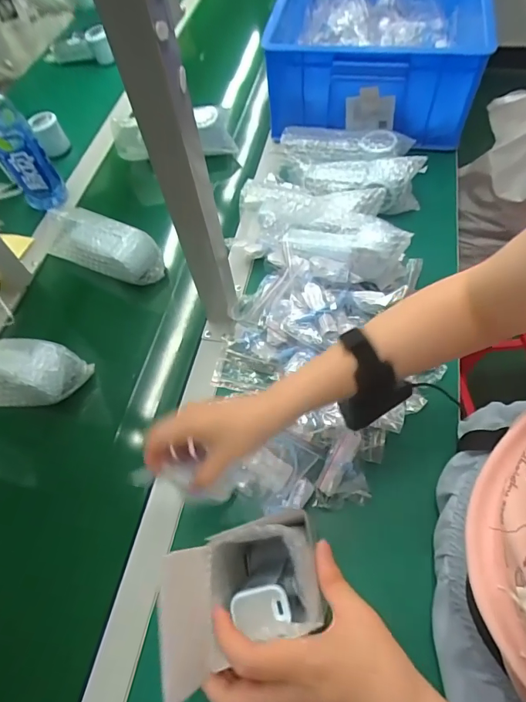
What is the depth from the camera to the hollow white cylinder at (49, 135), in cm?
80.8
